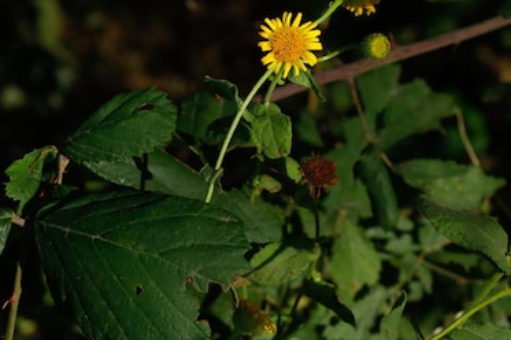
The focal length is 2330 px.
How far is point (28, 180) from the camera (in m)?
0.794
